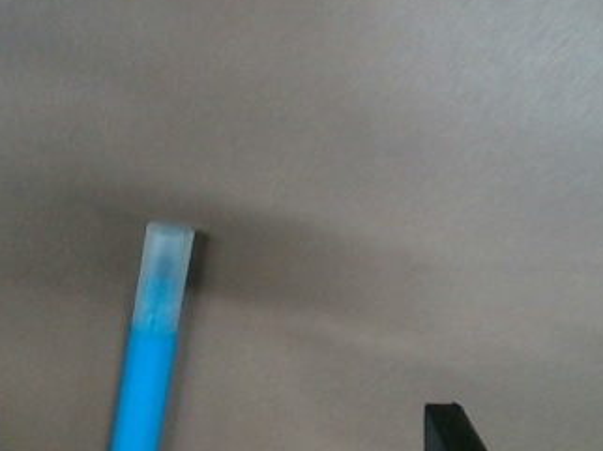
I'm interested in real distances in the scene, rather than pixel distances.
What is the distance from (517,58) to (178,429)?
0.542ft

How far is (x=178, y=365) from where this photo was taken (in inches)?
9.77

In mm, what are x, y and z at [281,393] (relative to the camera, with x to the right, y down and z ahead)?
(-7, 56, 250)

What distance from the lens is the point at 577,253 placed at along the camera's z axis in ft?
0.764

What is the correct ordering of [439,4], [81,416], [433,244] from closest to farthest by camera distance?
[439,4]
[433,244]
[81,416]

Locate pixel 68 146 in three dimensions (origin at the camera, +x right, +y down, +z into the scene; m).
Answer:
(-0.075, -0.025, 0.228)

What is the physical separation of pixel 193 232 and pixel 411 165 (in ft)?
0.238

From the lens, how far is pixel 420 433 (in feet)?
0.826

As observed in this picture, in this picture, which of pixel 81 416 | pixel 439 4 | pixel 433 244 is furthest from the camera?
pixel 81 416

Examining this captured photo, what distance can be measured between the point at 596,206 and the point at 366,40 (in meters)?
0.088

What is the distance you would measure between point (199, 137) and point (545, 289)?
120 millimetres

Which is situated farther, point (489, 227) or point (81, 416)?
point (81, 416)

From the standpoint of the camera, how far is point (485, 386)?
24.7cm

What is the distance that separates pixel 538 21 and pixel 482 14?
17 millimetres

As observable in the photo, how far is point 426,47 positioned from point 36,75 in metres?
0.122

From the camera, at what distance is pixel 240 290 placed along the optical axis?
240 mm

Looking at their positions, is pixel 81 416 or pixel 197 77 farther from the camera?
pixel 81 416

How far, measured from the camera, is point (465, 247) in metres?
0.234

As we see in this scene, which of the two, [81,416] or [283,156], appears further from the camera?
[81,416]

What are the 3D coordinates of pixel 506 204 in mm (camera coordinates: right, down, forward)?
(63, -7, 229)

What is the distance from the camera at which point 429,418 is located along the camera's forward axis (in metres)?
0.148

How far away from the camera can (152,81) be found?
8.73 inches

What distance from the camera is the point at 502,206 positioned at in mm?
230
